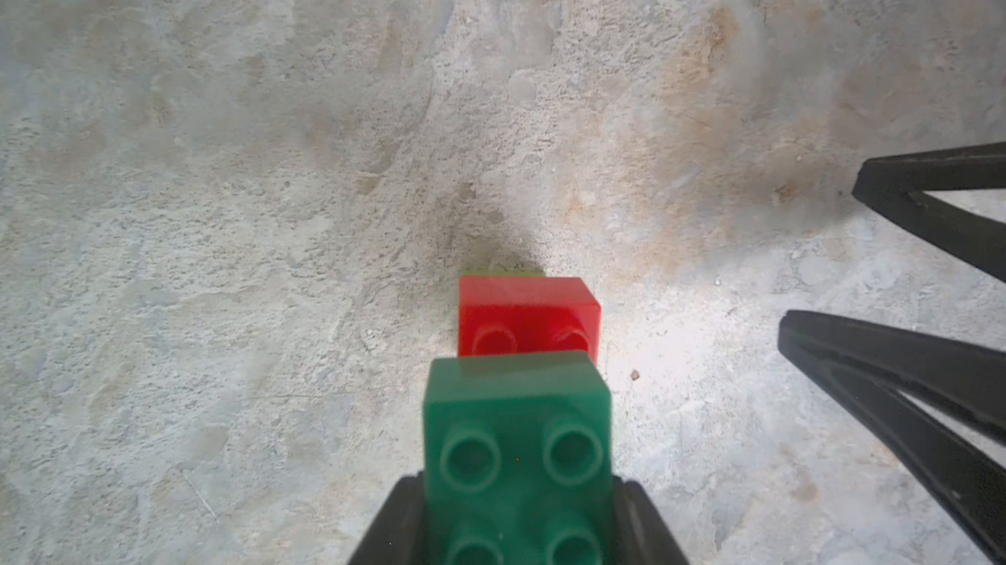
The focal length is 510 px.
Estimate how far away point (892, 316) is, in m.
0.205
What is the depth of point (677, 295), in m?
0.192
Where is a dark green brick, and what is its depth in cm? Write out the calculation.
Pixel: (519, 473)
Opposite edges: (426, 500), (610, 497)
Size in the image = √((610 − 426)² + (500 − 497)²) = 184 px
Real size ≈ 2.8 cm
Depth = focal length × real size ÷ size in the image = 510 × 2.8 ÷ 184 = 7.8 cm
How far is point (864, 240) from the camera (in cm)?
19.7
